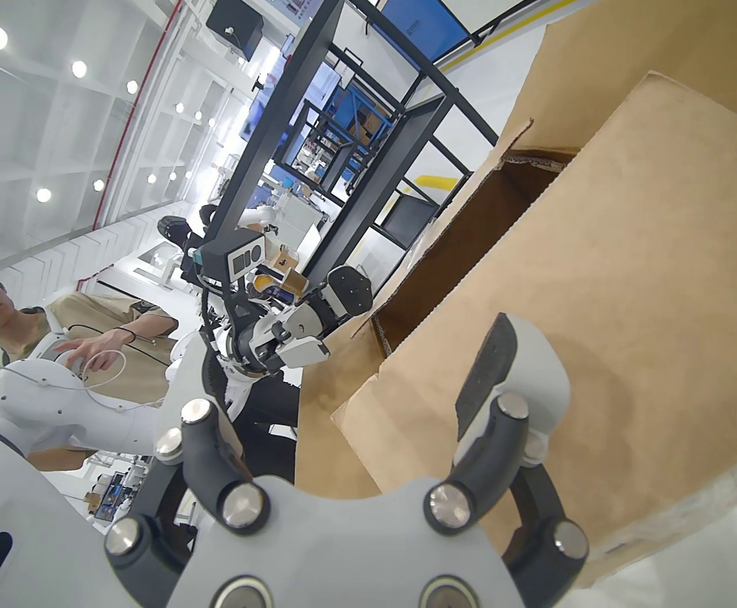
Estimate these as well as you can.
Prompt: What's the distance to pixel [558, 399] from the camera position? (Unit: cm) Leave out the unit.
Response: 7.6

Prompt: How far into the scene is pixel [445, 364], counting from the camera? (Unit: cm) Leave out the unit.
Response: 15.0

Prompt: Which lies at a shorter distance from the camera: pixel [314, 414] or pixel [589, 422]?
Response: pixel [589, 422]

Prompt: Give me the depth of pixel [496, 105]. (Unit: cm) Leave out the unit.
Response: 184.1

